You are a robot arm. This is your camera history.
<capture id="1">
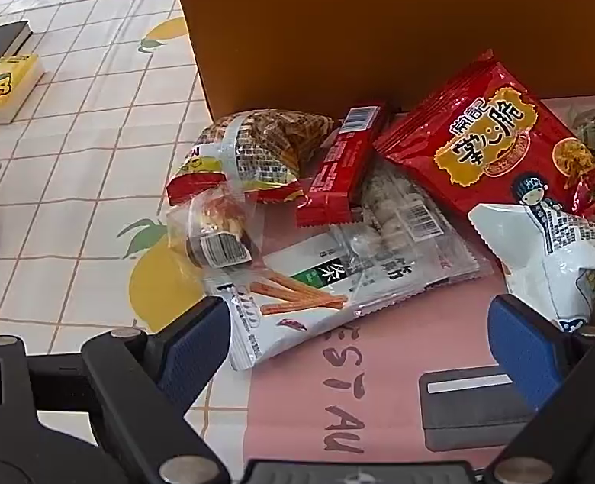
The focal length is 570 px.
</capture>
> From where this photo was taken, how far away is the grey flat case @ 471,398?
roughly 9.9 inches
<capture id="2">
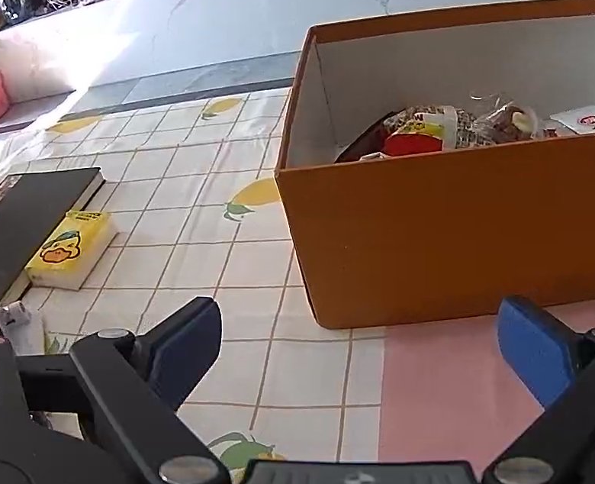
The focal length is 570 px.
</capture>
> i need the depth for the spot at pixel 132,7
roughly 67.3 inches
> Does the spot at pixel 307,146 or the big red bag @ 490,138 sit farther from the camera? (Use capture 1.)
the spot at pixel 307,146
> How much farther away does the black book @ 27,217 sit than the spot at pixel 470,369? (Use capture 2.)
roughly 7.7 inches
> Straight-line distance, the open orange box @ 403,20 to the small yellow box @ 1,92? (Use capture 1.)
roughly 13.3 inches
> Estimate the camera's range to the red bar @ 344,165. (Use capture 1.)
roughly 11.7 inches
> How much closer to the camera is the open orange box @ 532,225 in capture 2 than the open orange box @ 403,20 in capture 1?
1.6 inches
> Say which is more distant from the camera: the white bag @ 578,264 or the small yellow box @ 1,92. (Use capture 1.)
the small yellow box
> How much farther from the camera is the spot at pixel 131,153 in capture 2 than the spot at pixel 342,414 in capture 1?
12.3 inches
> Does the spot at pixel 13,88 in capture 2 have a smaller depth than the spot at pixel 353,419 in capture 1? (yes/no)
no
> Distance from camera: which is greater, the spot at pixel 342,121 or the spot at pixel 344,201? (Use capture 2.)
the spot at pixel 342,121
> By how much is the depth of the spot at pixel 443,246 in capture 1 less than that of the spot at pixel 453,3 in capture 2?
51.1 inches
